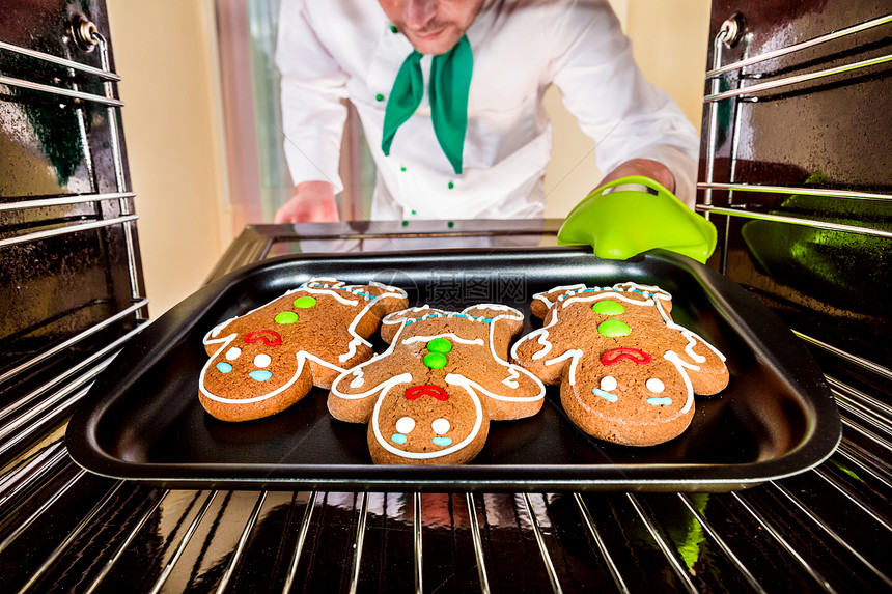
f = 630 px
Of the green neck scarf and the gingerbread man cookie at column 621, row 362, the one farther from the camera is the green neck scarf.
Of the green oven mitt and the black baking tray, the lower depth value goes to the black baking tray.
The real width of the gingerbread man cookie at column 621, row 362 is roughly 0.111m.
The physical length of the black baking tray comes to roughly 0.380m.
